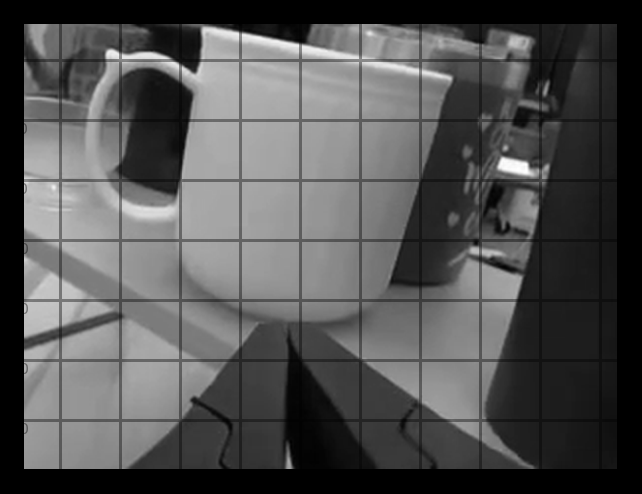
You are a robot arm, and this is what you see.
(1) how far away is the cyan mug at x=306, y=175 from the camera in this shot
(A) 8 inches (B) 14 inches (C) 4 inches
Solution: A
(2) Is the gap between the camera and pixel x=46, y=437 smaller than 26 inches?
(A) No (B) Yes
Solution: B
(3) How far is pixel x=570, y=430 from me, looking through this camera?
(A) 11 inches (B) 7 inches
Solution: B
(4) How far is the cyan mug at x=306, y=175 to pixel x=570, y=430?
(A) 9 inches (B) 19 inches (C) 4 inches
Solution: C
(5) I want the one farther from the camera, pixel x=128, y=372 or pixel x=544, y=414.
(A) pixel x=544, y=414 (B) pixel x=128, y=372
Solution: B
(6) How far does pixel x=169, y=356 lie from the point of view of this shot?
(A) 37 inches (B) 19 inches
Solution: B
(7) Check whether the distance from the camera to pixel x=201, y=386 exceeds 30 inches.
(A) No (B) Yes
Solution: A
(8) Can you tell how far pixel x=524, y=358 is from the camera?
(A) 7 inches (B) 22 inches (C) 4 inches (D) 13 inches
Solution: A
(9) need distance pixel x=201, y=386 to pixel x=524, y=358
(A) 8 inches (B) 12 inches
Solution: B
